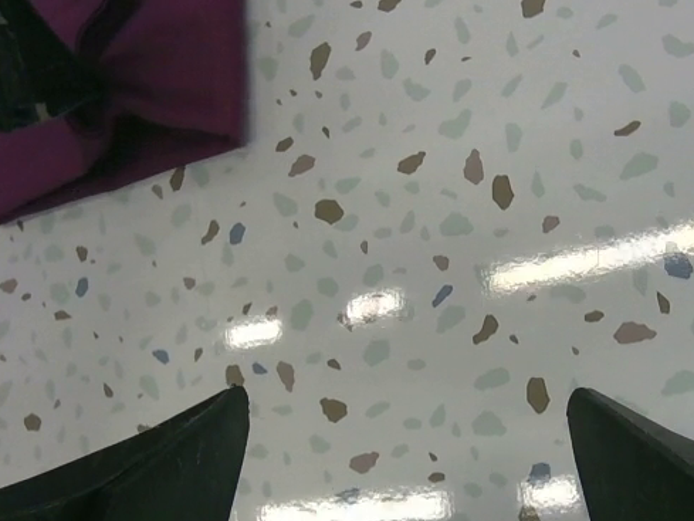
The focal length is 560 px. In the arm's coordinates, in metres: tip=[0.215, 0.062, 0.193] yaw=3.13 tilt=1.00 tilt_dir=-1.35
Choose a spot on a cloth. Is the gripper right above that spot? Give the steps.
Cloth: pixel (166, 46)
Spot straight below the gripper: (520, 391)
Error right in the picture ≈ -0.233 m
Error up in the picture ≈ 0.238 m
Picture right, in the arm's axes = (cos(yaw), sin(yaw)) = (cos(3.13), sin(3.13)) = (-1.000, 0.012)
Picture up, in the arm's axes = (-sin(yaw), cos(yaw)) = (-0.012, -1.000)
Move = error right * picture right + error up * picture up = -0.233 * (-1.000, 0.012) + 0.238 * (-0.012, -1.000) = (0.230, -0.241) m
Target = tip + move = (0.215, 0.062) + (0.230, -0.241) = (0.445, -0.179) m
Distance to move = sqrt(0.230^2 + (-0.241)^2) = 0.333 m
Lined up (within 0.02 m)? 0.333 >= 0.02, so no
